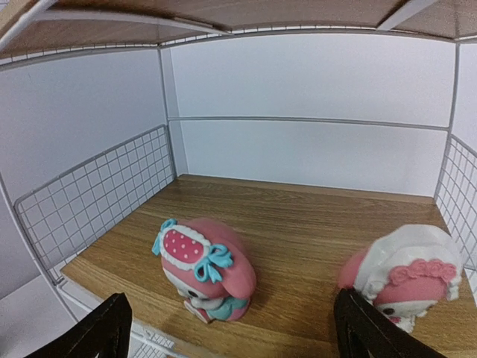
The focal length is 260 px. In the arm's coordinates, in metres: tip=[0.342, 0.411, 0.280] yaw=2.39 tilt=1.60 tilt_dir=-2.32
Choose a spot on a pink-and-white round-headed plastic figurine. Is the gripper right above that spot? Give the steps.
Pink-and-white round-headed plastic figurine: at (204, 260)
Going straight down, the gripper lands at: (238, 349)
Error right in the picture ~ -0.009 m
Error up in the picture ~ 0.012 m
Picture right, in the arm's axes = (cos(yaw), sin(yaw)) = (cos(2.39), sin(2.39)) = (-0.731, 0.683)
Picture up, in the arm's axes = (-sin(yaw), cos(yaw)) = (-0.683, -0.731)
Move = error right * picture right + error up * picture up = -0.009 * (-0.731, 0.683) + 0.012 * (-0.683, -0.731) = (-0.002, -0.015) m
Goal = tip + move = (0.342, 0.411) + (-0.002, -0.015) = (0.340, 0.396) m
Distance to move = sqrt((-0.002)**2 + (-0.015)**2) = 0.015 m
Lined up (within 0.02 m)? 0.015 < 0.02, so yes
